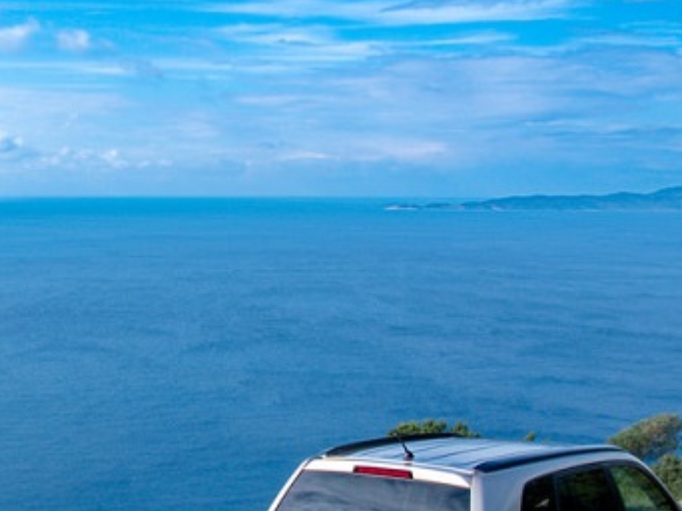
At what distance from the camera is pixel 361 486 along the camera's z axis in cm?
654

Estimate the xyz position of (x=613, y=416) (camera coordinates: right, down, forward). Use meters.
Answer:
(16.22, 9.81, 71.48)

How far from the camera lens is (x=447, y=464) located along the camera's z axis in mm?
6541

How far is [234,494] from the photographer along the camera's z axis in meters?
57.9

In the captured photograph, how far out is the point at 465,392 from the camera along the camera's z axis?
74174 mm

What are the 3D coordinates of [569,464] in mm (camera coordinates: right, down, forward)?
(1375, 1286, 7188)

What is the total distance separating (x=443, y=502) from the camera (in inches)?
248

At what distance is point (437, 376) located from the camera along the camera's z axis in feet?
259

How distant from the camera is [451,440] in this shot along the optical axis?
26.0 ft

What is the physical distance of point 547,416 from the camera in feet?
228

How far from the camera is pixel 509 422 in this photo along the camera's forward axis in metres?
66.8

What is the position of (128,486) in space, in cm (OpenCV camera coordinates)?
(-1138, 1242, 5954)
